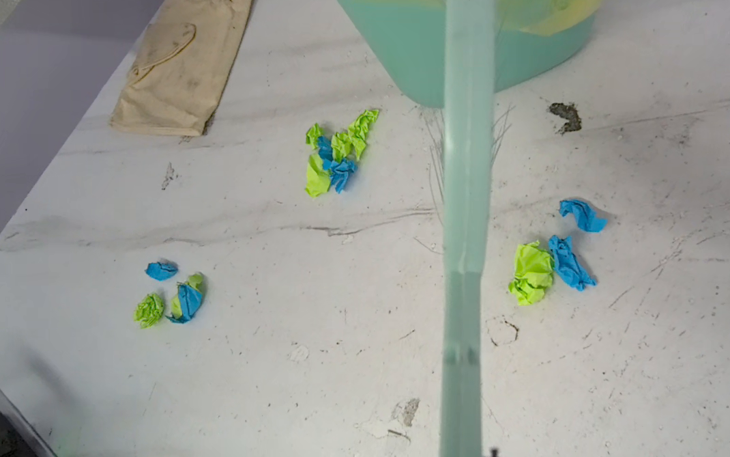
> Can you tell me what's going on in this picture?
A pale, scuffed surface holds three small clusters of crumpled green and blue scraps, with a beige cloth pouch and a teal container near the top and a long teal bar crossing the view.
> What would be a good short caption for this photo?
Crumpled green and blue scraps lie in small clusters on a marked white surface.
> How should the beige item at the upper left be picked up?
Pinch a fold of the fabric and lift.
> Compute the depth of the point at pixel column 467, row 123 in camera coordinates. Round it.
0.09 m
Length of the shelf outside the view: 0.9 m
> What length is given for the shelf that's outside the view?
0.9 m
